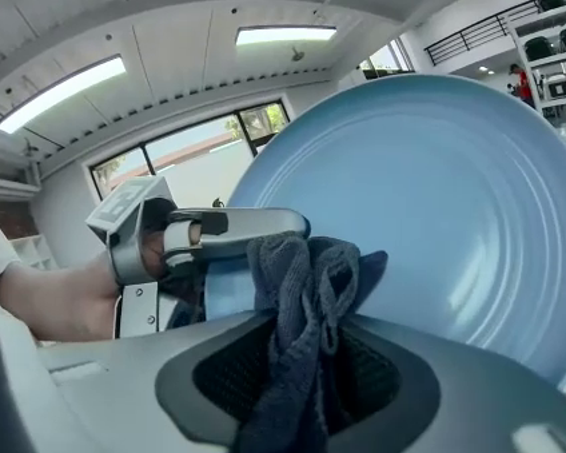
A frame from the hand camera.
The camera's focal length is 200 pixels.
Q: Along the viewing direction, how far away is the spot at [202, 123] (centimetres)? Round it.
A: It's about 311 centimetres away.
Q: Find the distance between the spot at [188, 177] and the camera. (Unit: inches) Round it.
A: Roughly 123 inches.
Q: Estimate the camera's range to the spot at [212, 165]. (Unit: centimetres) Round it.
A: Somewhere near 326 centimetres.
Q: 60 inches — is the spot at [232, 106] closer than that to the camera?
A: No.
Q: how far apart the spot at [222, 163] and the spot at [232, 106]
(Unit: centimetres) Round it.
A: Around 102 centimetres.
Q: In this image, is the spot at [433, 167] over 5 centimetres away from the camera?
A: Yes.
